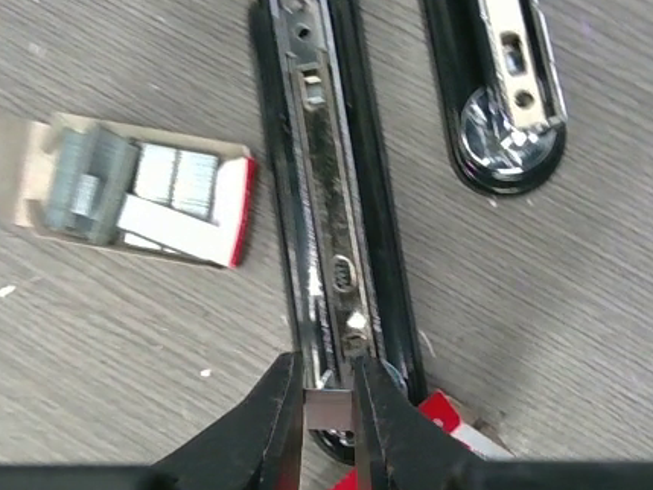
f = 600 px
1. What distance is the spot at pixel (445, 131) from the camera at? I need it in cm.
20.0
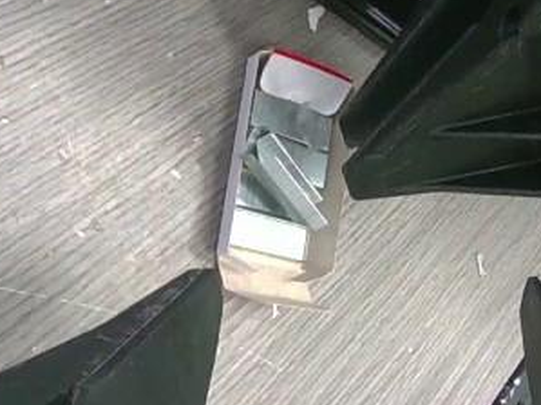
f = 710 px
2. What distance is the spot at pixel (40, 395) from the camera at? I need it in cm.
8.6
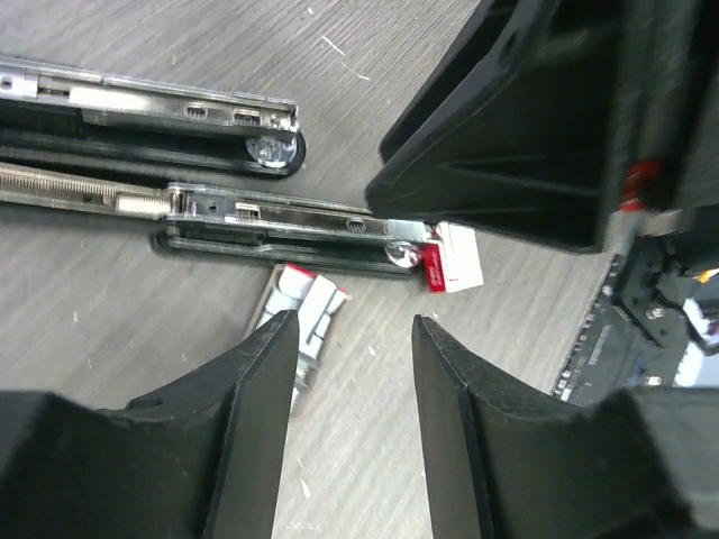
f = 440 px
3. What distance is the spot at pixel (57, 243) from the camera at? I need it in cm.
19.3
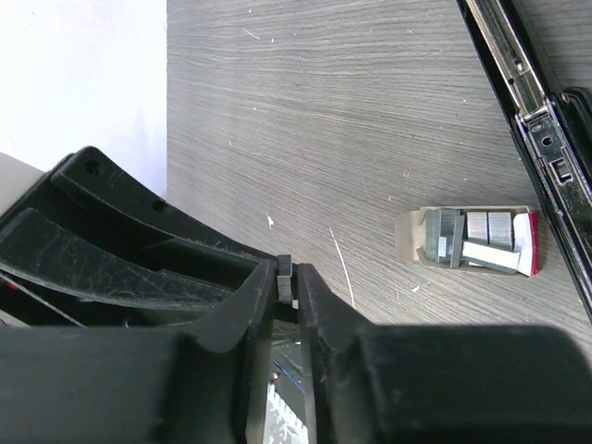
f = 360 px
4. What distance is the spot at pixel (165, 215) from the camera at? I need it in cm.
16.2
